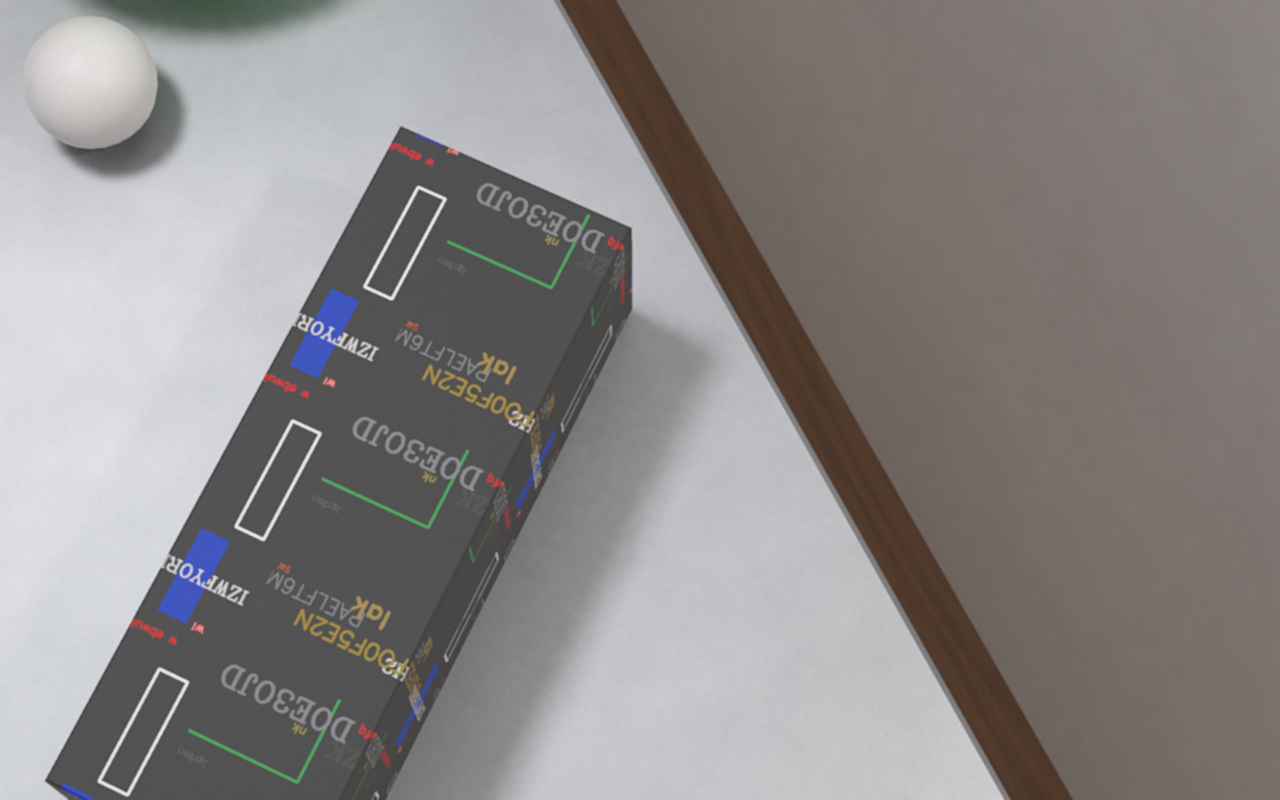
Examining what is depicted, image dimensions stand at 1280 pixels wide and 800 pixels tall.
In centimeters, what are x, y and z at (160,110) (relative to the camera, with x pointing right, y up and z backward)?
(-14.9, 9.0, -81.2)

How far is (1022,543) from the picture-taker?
59.84 inches

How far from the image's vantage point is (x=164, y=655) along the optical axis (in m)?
0.69

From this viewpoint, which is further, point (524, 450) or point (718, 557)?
point (718, 557)

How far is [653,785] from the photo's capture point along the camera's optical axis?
748 millimetres

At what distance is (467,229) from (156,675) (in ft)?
0.49

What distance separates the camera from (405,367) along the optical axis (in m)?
0.71

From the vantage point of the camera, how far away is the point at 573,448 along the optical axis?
2.555 ft

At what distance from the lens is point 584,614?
30.06 inches

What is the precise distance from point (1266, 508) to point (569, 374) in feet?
1.59

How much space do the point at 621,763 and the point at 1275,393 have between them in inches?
16.19

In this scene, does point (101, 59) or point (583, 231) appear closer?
point (583, 231)

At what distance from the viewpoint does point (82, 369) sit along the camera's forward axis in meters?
0.79

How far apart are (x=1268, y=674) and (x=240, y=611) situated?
2.173ft

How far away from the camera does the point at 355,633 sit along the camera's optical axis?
692mm

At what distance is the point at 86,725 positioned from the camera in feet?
2.25

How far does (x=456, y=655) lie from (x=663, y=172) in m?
1.10

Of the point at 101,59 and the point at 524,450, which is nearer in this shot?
the point at 524,450

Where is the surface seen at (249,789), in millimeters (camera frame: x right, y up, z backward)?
(-101, -101, -679)

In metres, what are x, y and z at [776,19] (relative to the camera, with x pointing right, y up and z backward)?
(0.078, 0.217, -1.492)

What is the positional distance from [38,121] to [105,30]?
0.04m
